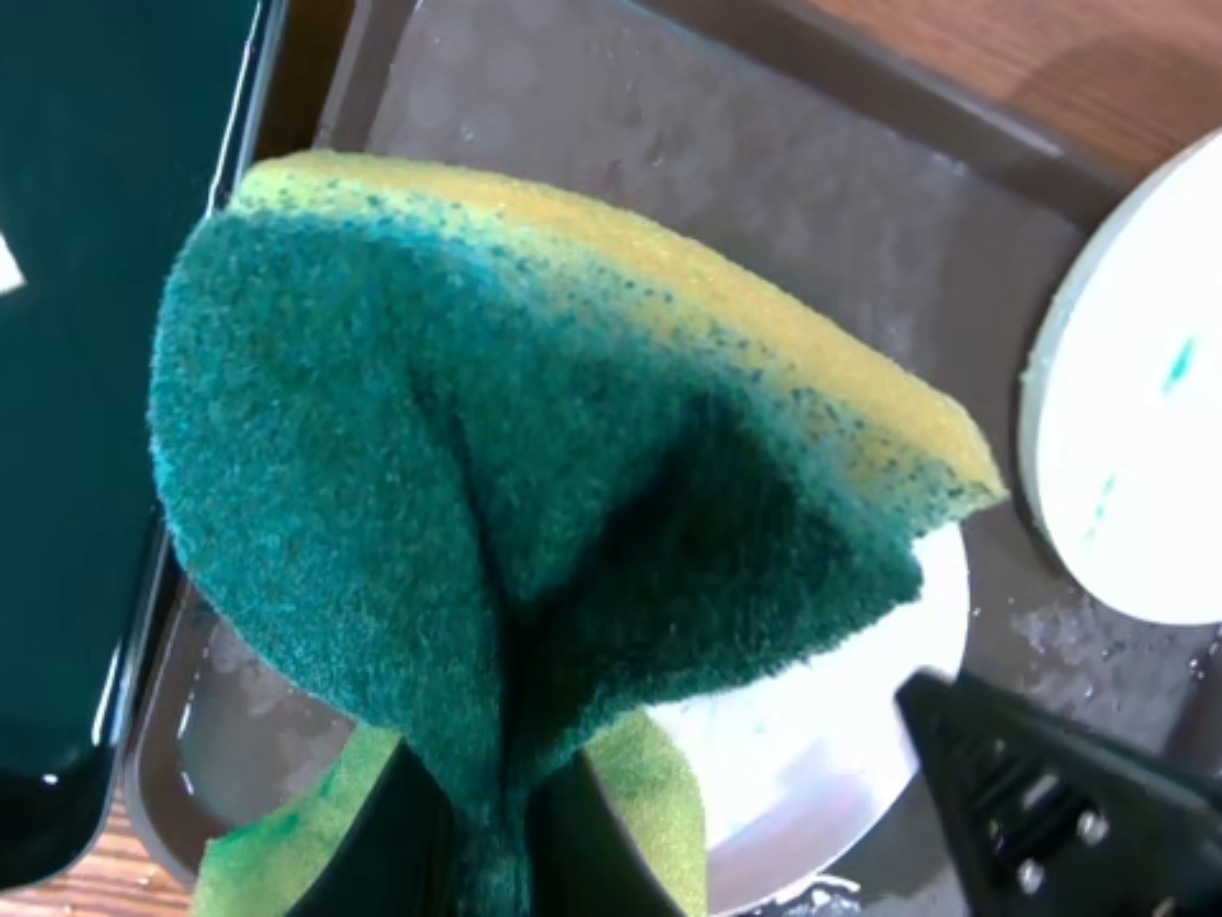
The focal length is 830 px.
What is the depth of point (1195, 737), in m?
0.344
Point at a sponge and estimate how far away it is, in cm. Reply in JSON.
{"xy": [553, 480], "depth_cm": 6.7}
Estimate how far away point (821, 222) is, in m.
0.259
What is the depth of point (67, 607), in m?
0.228
